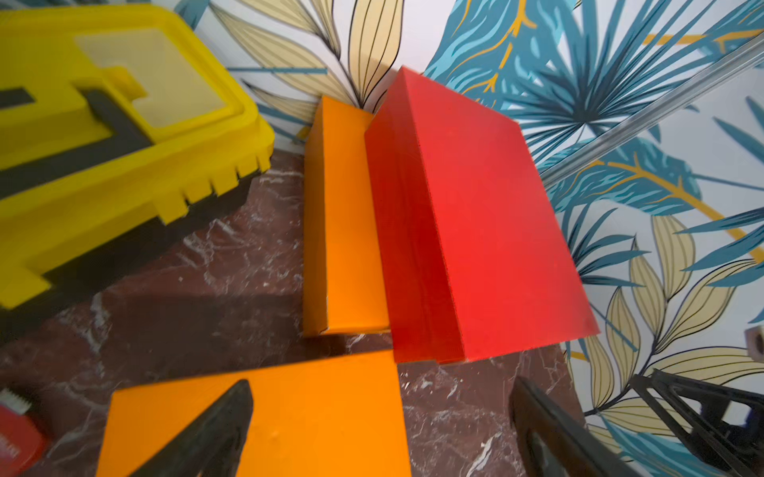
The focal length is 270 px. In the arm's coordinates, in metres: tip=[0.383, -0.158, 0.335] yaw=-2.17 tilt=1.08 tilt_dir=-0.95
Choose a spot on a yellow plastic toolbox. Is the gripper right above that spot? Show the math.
Yellow plastic toolbox: pixel (133, 131)
Where the gripper would land: (266, 394)
Error right in the image ≈ -0.147 m
Error up in the image ≈ 0.173 m
Image right, in the arm's axes = (cos(yaw), sin(yaw)) = (cos(-2.17), sin(-2.17)) = (-0.564, -0.826)
Image up, in the arm's axes = (-sin(yaw), cos(yaw)) = (0.826, -0.564)
Move = error right · image right + error up · image up = -0.147 · (-0.564, -0.826) + 0.173 · (0.826, -0.564) = (0.226, 0.024) m
Goal = tip + move = (0.383, -0.158) + (0.226, 0.024) = (0.609, -0.134) m
Distance to move = √(0.226² + 0.024²) = 0.227 m
Lined up (within 0.02 m)? 0.227 ≥ 0.02, so no
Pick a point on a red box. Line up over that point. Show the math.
Red box: pixel (484, 289)
Where the gripper would land: (266, 394)
Error right in the image ≈ 0.166 m
Error up in the image ≈ 0.085 m
Image right, in the arm's axes = (cos(yaw), sin(yaw)) = (cos(-2.17), sin(-2.17)) = (-0.564, -0.826)
Image up, in the arm's axes = (-sin(yaw), cos(yaw)) = (0.826, -0.564)
Move = error right · image right + error up · image up = 0.166 · (-0.564, -0.826) + 0.085 · (0.826, -0.564) = (-0.023, -0.185) m
Goal = tip + move = (0.383, -0.158) + (-0.023, -0.185) = (0.360, -0.343) m
Distance to move = √((-0.023)² + (-0.185)²) = 0.186 m
Lined up before the move (within 0.02 m)? 0.186 ≥ 0.02, so no
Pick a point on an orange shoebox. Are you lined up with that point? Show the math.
Orange shoebox: pixel (343, 302)
Where the gripper would land: (266, 394)
Error right in the image ≈ 0.068 m
Error up in the image ≈ 0.088 m
Image right, in the arm's axes = (cos(yaw), sin(yaw)) = (cos(-2.17), sin(-2.17)) = (-0.564, -0.826)
Image up, in the arm's axes = (-sin(yaw), cos(yaw)) = (0.826, -0.564)
Move = error right · image right + error up · image up = 0.068 · (-0.564, -0.826) + 0.088 · (0.826, -0.564) = (0.034, -0.106) m
Goal = tip + move = (0.383, -0.158) + (0.034, -0.106) = (0.417, -0.264) m
Distance to move = √(0.034² + (-0.106)²) = 0.111 m
Lined up (within 0.02 m)? 0.111 ≥ 0.02, so no
